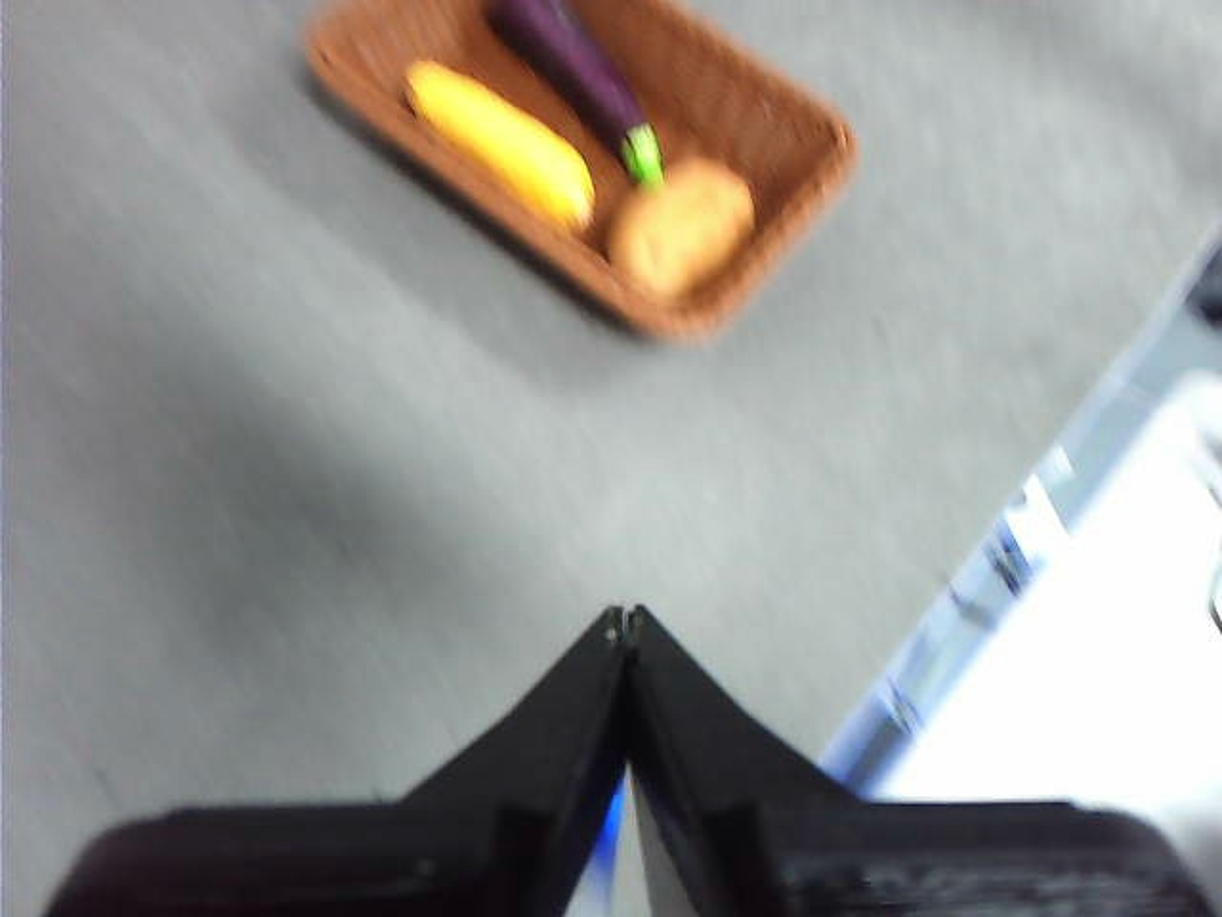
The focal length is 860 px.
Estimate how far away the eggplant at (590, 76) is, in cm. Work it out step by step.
Real span ≈ 3.5 cm
Opposite edges: (567, 99), (609, 60)
Apparent span = √((609 - 567)² + (99 - 60)²) = 57 px
Depth = focal length × real span / apparent span = 860 × 3.5 / 57 = 52.8 cm
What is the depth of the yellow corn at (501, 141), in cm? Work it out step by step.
Real span ≈ 3.7 cm
Opposite edges: (485, 162), (522, 114)
Apparent span = √((522 - 485)² + (162 - 114)²) = 61 px
Depth = focal length × real span / apparent span = 860 × 3.7 / 61 = 52.2 cm
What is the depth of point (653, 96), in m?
0.576
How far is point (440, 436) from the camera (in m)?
0.491
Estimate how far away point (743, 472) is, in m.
0.501
